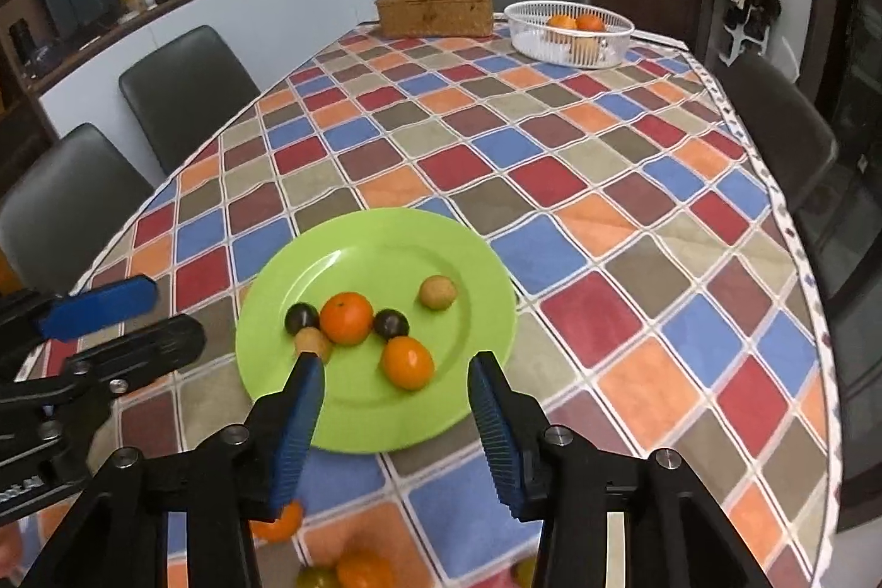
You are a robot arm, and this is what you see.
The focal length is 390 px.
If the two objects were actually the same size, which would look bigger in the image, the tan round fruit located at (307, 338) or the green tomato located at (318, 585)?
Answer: the green tomato
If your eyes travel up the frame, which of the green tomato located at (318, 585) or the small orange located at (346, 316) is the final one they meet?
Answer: the small orange
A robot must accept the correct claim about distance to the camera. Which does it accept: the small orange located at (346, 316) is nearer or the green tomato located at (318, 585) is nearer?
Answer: the green tomato is nearer
